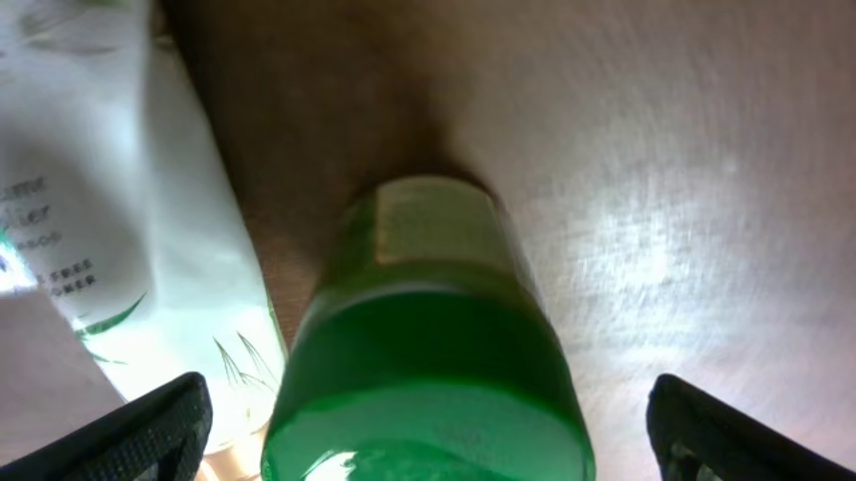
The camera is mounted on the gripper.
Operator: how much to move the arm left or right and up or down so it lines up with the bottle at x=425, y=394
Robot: 0.1 centimetres right, then 1.8 centimetres up
